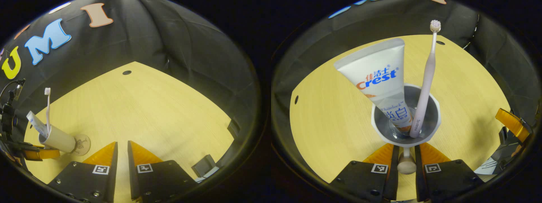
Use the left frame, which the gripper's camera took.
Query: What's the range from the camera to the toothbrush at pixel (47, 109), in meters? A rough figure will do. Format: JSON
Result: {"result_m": 0.13}
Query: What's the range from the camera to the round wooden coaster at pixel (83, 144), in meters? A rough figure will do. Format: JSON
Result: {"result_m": 0.21}
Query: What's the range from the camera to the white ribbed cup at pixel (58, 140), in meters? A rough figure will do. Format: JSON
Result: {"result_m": 0.14}
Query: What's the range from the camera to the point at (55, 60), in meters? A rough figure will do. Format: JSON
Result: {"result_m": 0.36}
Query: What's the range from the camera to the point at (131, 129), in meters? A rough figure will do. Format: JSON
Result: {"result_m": 0.24}
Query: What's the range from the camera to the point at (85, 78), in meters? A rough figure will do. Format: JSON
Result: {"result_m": 0.55}
